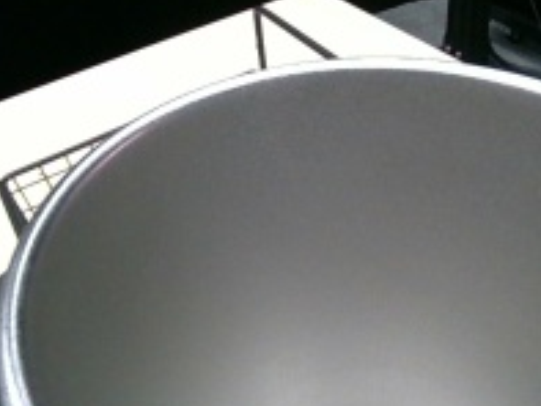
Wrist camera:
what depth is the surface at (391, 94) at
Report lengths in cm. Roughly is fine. About 9 centimeters from the camera.
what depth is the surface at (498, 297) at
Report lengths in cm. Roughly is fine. About 10 centimeters from the camera.
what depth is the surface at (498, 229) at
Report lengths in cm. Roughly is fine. About 9 centimeters from the camera.
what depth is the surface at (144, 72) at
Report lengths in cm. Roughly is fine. About 51 centimeters from the camera.
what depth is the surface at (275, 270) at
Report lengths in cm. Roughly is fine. About 10 centimeters from the camera.
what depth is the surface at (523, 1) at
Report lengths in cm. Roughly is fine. About 154 centimeters from the camera.
